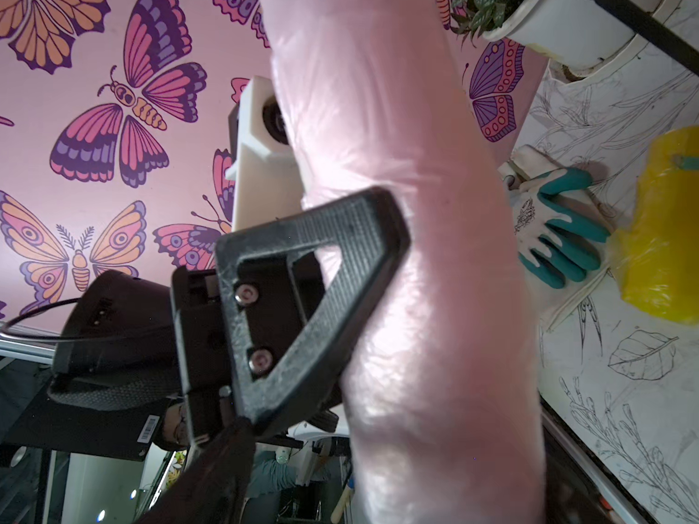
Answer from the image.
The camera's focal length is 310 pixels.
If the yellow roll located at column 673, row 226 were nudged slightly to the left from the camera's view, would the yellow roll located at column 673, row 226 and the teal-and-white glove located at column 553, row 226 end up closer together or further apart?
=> closer together
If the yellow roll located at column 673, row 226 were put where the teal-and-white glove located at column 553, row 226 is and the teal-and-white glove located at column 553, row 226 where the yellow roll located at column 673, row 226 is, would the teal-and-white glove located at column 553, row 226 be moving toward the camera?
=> yes
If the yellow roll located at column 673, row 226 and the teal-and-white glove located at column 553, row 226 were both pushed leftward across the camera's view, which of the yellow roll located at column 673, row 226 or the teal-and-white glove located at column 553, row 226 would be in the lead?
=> the teal-and-white glove
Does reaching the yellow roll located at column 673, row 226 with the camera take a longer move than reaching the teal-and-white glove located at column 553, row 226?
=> no
